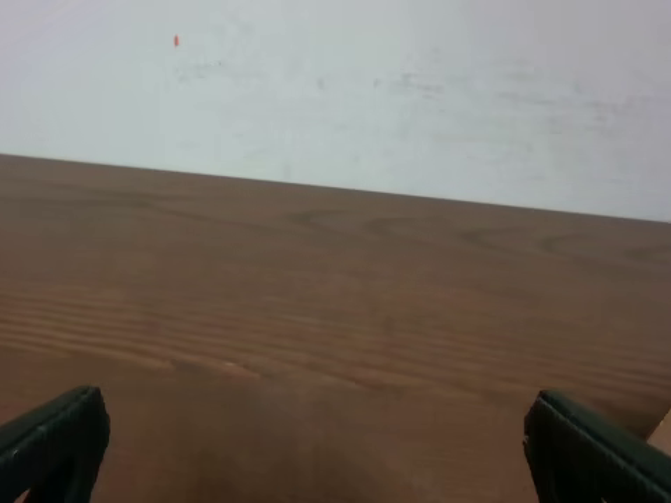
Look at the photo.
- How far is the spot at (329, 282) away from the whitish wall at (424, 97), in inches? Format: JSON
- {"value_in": 10.8}
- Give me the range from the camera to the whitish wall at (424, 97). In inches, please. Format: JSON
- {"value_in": 21.9}
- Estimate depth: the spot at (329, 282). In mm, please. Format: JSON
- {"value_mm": 429}
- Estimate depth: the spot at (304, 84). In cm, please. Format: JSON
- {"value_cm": 55.1}
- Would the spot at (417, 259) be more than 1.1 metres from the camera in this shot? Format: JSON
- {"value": false}
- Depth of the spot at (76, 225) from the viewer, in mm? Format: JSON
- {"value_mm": 469}
